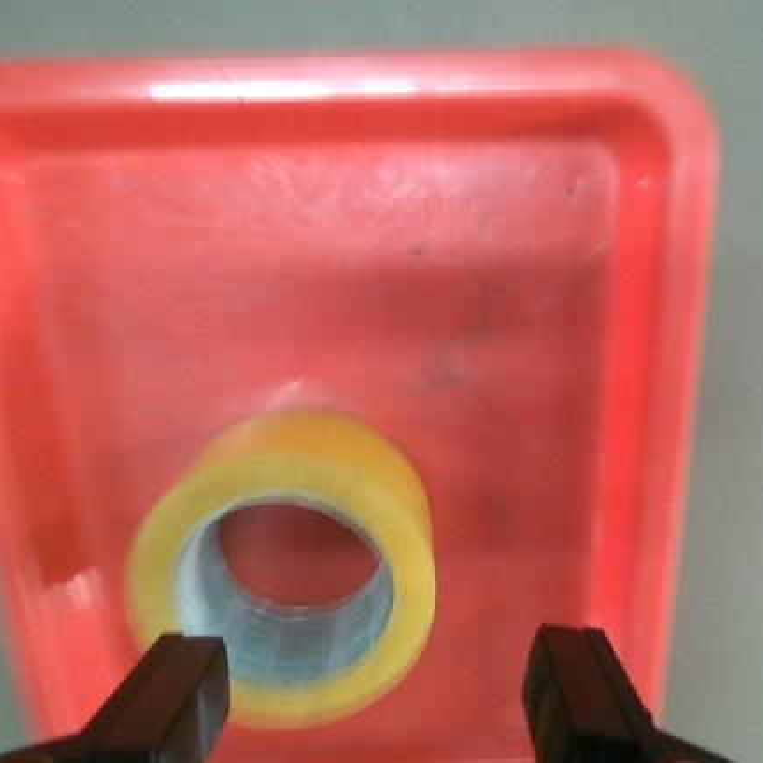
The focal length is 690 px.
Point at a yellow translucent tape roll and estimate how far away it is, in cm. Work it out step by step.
Pixel: (308, 664)
Opposite edges: (186, 471), (409, 668)
Apparent span = sqrt((409 - 186)^2 + (668 - 471)^2) = 298 px
True span ≈ 10.9 cm
Distance = focal length * true span / apparent span = 690 * 10.9 / 298 = 25.2 cm
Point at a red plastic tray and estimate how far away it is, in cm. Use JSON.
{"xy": [447, 248], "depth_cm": 25.6}
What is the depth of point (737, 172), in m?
0.253
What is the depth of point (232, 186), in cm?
24.7
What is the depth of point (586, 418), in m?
0.278
